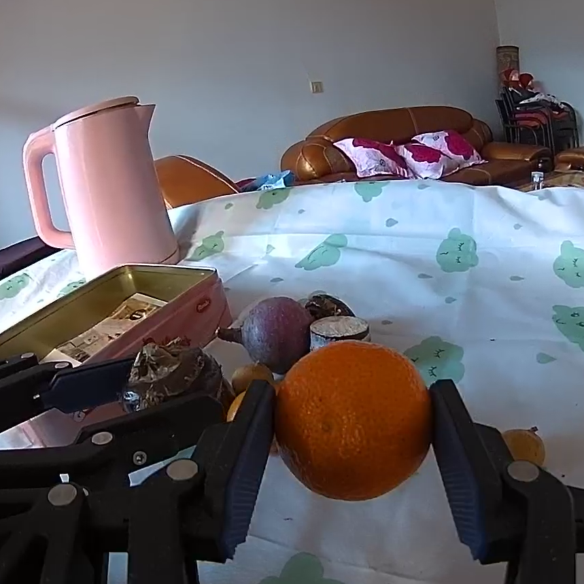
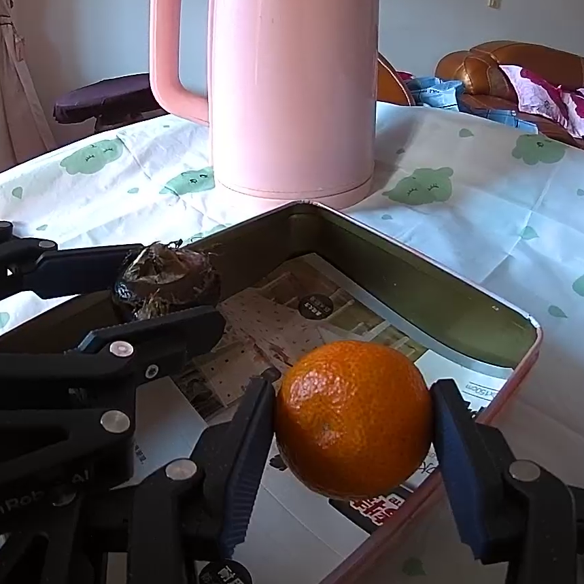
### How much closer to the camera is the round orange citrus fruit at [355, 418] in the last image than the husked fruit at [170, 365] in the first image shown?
0.042 m.

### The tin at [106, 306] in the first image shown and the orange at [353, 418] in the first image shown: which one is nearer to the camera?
The orange.

